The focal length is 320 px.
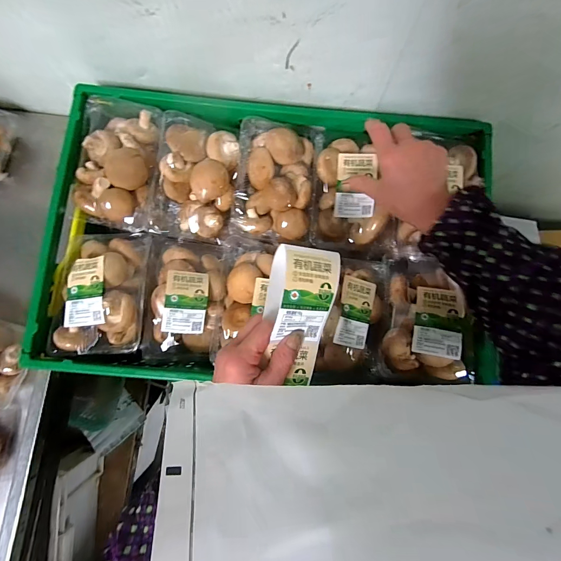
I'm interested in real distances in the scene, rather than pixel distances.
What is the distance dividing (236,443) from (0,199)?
67.7 centimetres

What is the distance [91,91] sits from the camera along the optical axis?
45.5 centimetres

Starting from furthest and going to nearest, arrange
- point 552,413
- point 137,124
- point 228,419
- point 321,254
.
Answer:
point 137,124
point 321,254
point 552,413
point 228,419

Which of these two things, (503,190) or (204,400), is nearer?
(204,400)

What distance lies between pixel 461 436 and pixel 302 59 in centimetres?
43.6

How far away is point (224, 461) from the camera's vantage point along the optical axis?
0.394ft

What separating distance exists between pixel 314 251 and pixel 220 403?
0.629 feet

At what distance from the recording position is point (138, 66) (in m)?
0.450

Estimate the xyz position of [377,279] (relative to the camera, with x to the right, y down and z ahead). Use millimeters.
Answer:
(136, -1, 452)

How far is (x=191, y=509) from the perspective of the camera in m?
0.104

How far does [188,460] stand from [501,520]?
0.108 meters

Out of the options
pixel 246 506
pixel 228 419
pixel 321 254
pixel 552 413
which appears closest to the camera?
pixel 246 506

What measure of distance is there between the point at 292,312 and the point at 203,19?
0.351 m

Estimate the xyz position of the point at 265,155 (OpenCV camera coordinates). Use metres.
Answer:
(-0.021, -0.172, 0.442)

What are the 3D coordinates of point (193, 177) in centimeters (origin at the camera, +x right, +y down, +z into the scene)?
(-12.1, -14.2, 44.2)

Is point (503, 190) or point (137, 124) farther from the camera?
point (503, 190)

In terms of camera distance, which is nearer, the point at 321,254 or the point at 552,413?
the point at 552,413

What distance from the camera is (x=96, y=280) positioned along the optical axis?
1.360 feet

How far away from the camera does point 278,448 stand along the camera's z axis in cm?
13.0

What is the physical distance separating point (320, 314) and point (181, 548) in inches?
9.23

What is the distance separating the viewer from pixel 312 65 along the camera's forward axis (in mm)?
408

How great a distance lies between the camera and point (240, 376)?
282mm

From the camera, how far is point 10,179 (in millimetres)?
570
